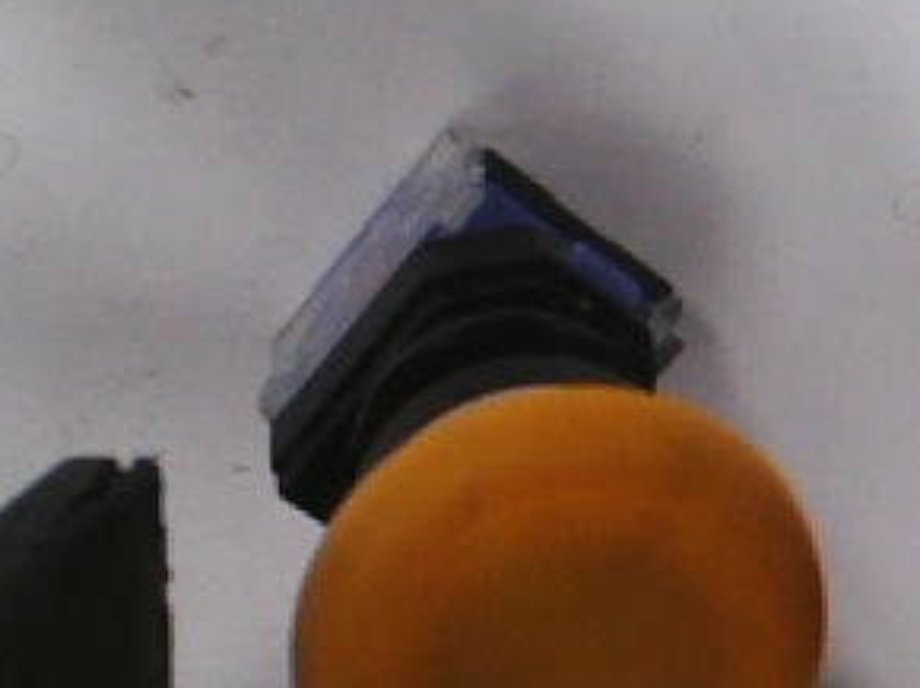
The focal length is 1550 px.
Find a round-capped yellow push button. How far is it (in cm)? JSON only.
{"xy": [559, 623], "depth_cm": 10.8}
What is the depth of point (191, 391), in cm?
17.7
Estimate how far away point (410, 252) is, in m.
0.154
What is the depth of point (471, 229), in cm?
15.4
